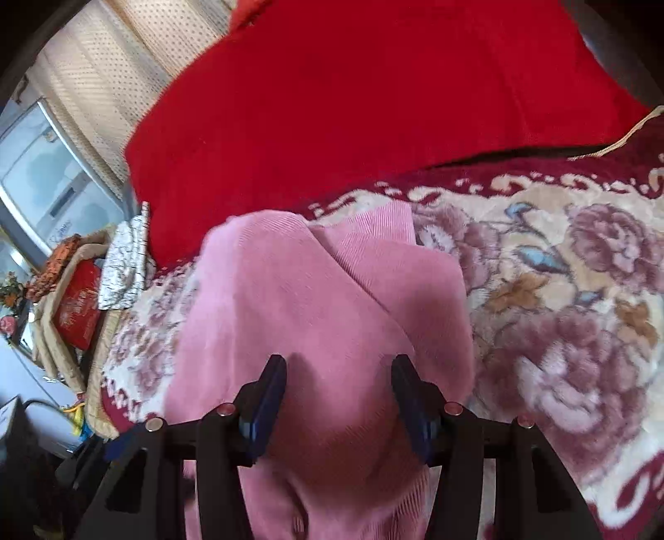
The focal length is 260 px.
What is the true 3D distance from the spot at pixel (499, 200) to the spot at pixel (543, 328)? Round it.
0.15 m
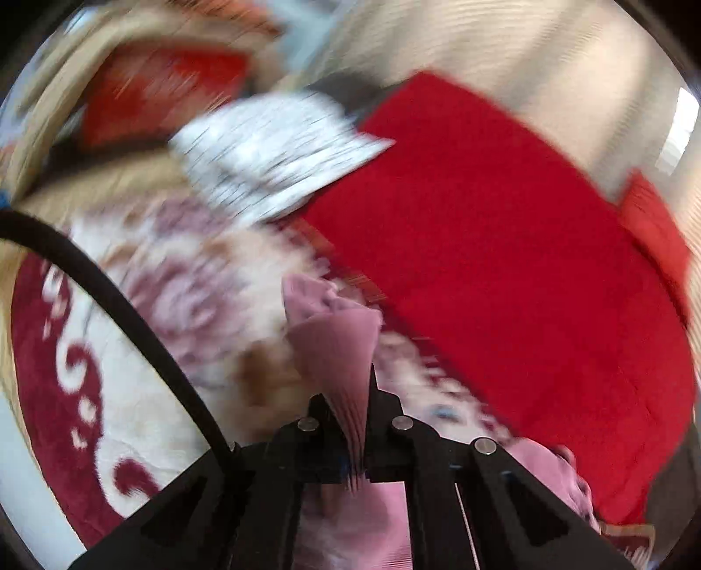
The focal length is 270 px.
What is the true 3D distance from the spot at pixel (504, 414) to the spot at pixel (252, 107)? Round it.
0.68 m
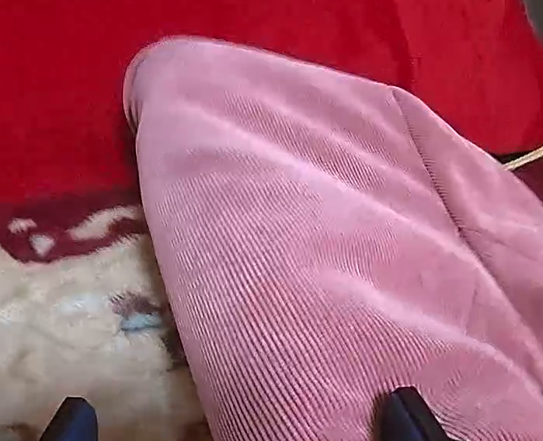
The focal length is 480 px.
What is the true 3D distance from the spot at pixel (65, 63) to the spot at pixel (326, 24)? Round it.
0.25 m
